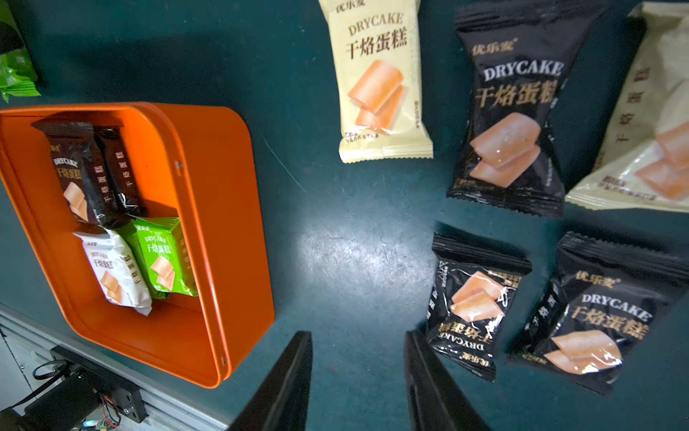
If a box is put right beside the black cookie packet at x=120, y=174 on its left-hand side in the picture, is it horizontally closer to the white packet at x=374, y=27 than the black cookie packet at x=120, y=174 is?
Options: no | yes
no

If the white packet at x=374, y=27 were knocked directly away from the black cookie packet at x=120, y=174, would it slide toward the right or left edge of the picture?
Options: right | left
right

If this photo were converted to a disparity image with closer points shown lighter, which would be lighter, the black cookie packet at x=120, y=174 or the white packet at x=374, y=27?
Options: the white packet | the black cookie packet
the white packet

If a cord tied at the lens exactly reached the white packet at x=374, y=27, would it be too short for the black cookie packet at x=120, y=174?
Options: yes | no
yes

